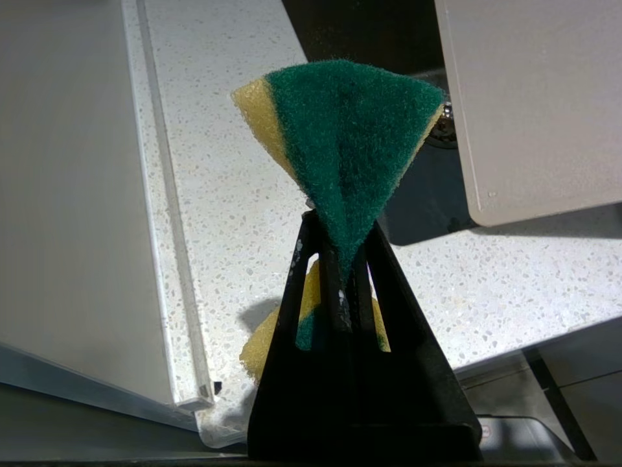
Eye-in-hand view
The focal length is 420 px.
**What is the direct line distance between the spot at 512,335 and the spot at 583,264, in m? Answer in JSON.**
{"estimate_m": 0.087}

**camera to the spot at 583,264 distance pls
Use m. Answer in JSON.**
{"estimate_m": 0.330}

**From the camera, how far is the spot at 512,335, in m? Answer in JSON.**
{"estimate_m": 0.303}

